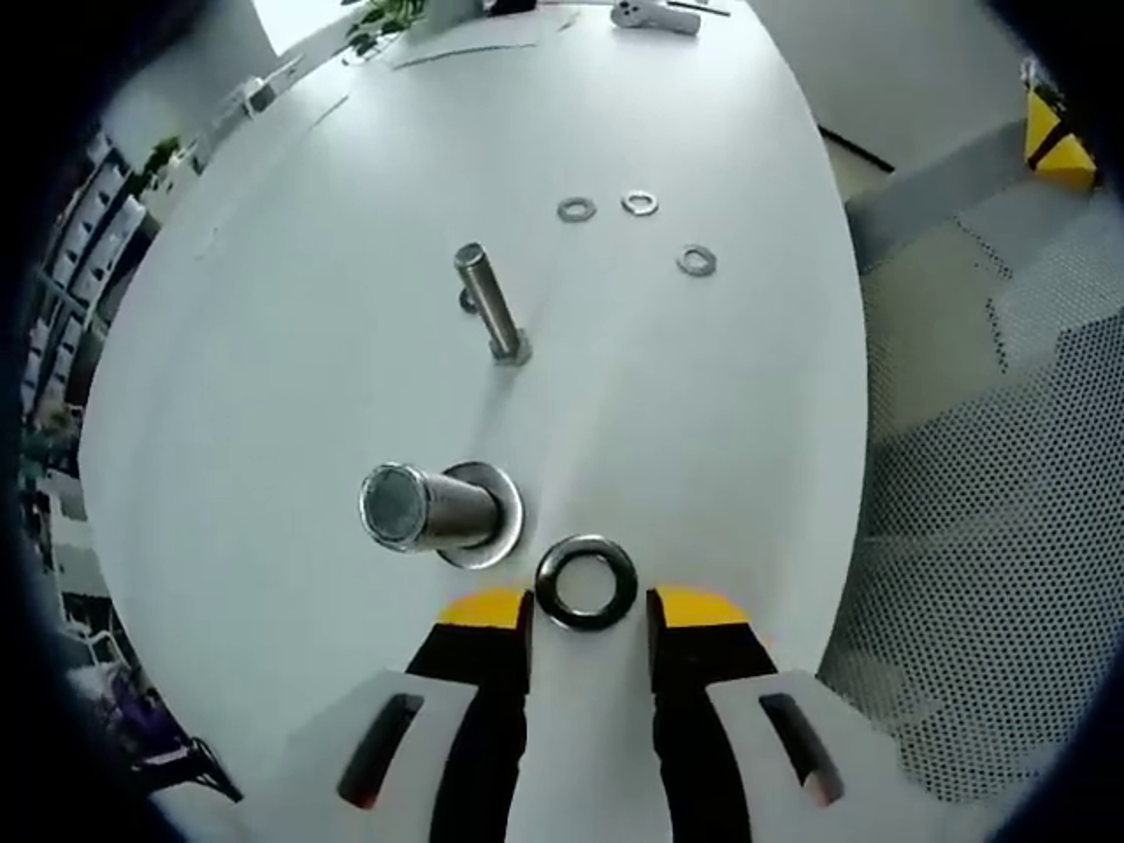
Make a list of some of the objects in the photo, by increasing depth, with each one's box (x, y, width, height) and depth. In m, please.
metal bolt: [360, 464, 141, 87], 0.068 m
yellow object: [655, 585, 93, 44], 0.088 m
yellow object: [437, 588, 88, 41], 0.090 m
metal washer: [437, 462, 88, 109], 0.123 m
metal bolt: [455, 242, 75, 123], 0.136 m

